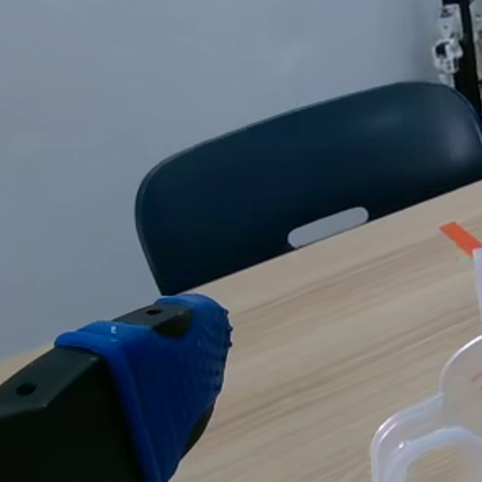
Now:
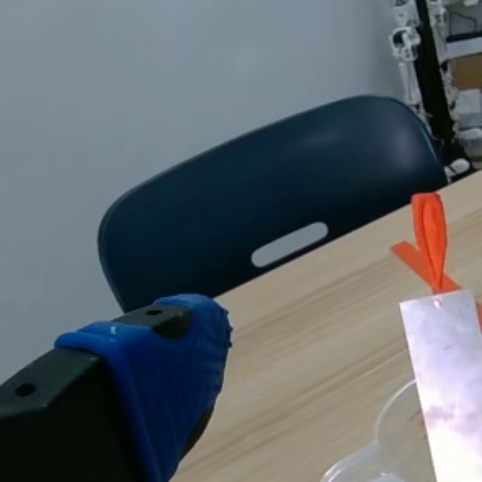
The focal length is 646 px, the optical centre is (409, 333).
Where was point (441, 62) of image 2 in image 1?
[481, 79]
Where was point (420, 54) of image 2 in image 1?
[461, 67]
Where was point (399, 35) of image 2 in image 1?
[442, 46]
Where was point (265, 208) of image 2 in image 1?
[307, 187]
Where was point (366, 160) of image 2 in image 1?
[414, 147]
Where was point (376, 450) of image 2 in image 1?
[440, 403]
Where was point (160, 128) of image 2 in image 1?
[201, 113]
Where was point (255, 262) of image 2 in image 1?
[291, 241]
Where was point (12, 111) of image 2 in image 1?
[57, 79]
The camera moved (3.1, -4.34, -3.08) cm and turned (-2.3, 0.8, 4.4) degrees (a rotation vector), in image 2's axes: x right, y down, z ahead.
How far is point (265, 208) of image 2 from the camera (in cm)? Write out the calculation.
Same point in image 1: (307, 187)
Lens distortion: small
Without the rotation = (307, 187) rotated by (2.3, -0.8, -4.4) degrees = (285, 168)
Parallax in y = 168 - 208 = -40 px
Pixels from centre = 168 - 333 = -165 px
Depth = (focal length * move down - pixels from centre * move ahead) / parallax = (646 * (-4.34) - (-165) * (-3.08)) / (-40) = (-2803.64 - 508.2) / (-40) = -3311.84 / (-40) = 82.8 cm
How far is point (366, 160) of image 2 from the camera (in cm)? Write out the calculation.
Same point in image 1: (414, 147)
Lens distortion: small
Without the rotation = (414, 147) rotated by (2.3, -0.8, -4.4) degrees = (390, 119)
Parallax in y = 119 - 160 = -41 px
Pixels from centre = 119 - 333 = -214 px
Depth = (focal length * move down - pixels from centre * move ahead) / parallax = (646 * (-4.34) - (-214) * (-3.08)) / (-41) = (-2803.64 - 659.12) / (-41) = -3462.76 / (-41) = 84.5 cm
